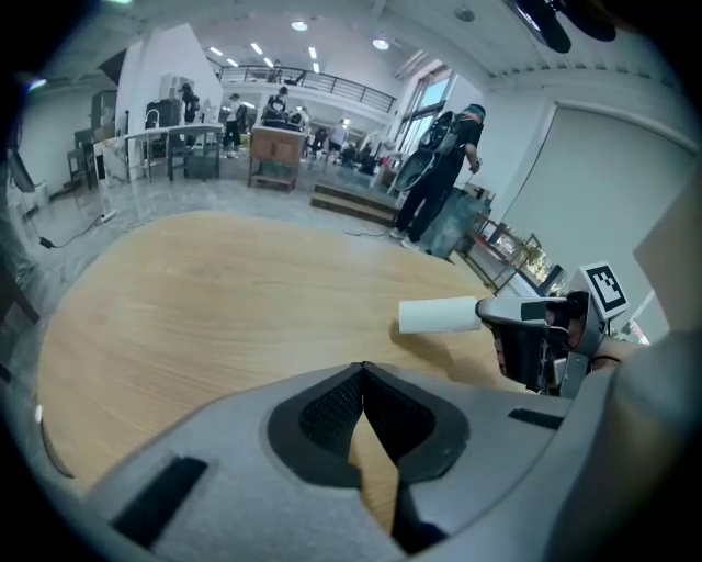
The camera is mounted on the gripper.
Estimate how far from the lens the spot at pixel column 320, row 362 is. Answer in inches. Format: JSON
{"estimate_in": 6.3}

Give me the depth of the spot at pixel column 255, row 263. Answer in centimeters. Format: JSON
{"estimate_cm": 22.7}

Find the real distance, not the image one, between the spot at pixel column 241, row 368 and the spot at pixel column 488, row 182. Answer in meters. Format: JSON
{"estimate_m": 2.579}

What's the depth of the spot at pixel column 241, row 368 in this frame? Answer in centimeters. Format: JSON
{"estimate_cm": 12.6}

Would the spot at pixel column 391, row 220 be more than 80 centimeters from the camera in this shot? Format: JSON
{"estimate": true}

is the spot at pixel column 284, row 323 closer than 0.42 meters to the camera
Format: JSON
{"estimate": true}

